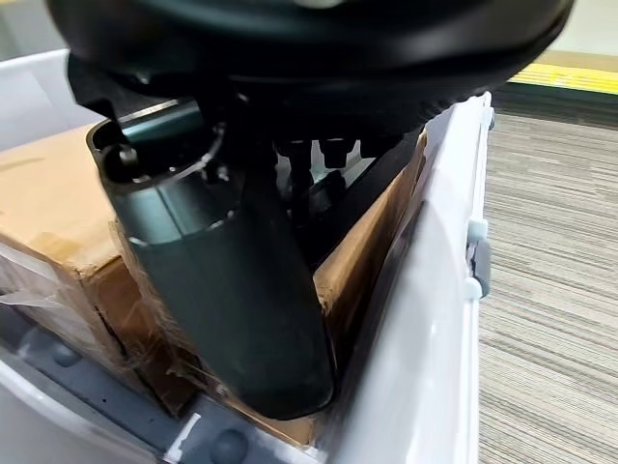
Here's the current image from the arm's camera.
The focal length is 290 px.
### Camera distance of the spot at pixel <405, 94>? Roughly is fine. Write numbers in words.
fifty-three millimetres

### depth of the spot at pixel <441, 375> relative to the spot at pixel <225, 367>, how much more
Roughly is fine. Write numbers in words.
thirty-nine millimetres

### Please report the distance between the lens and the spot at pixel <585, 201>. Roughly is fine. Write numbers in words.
nine hundred fifty-one millimetres

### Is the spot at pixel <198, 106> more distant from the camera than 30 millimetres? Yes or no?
yes

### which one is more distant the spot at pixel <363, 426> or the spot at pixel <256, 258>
the spot at pixel <363, 426>

